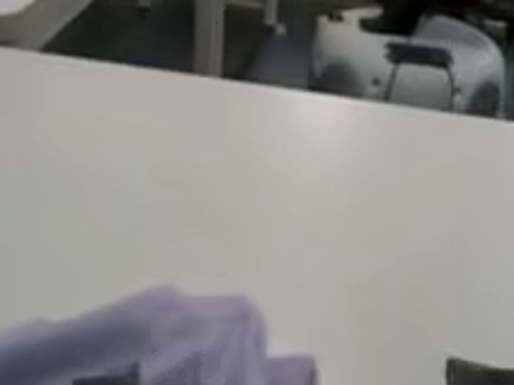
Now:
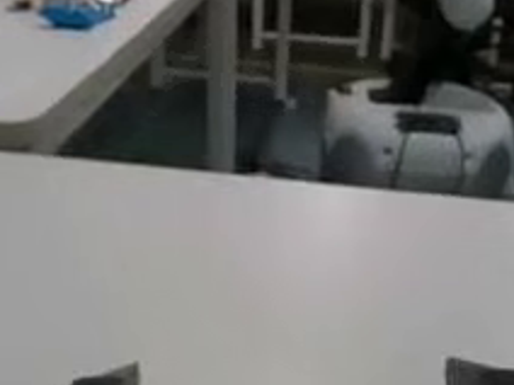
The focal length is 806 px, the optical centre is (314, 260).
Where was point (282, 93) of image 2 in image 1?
[272, 18]
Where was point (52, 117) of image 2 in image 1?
[32, 13]
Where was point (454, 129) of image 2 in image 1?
[445, 63]
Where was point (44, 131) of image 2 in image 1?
[24, 28]
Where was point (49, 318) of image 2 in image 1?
[24, 207]
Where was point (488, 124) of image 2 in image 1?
[479, 60]
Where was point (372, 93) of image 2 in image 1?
[363, 21]
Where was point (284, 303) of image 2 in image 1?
[266, 205]
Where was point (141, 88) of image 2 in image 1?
[126, 5]
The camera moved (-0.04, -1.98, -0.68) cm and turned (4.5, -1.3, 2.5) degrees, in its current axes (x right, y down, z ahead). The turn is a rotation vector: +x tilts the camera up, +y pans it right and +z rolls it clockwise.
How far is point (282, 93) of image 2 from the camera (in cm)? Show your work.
Match in image 1: (272, 18)
Lens distortion: small
Corrected for the turn = (272, 18) rotated by (-4.5, 1.3, -2.5) degrees = (282, 87)
Disparity in y = 87 - 93 = -6 px, too small to triangulate
Depth by eye ~ 318.4 cm
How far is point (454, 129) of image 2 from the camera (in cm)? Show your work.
Match in image 1: (445, 63)
Lens distortion: small
Corrected for the turn = (445, 63) rotated by (-4.5, 1.3, -2.5) degrees = (454, 123)
Disparity in y = 123 - 129 = -6 px, too small to triangulate
Depth by eye ~ 224.4 cm
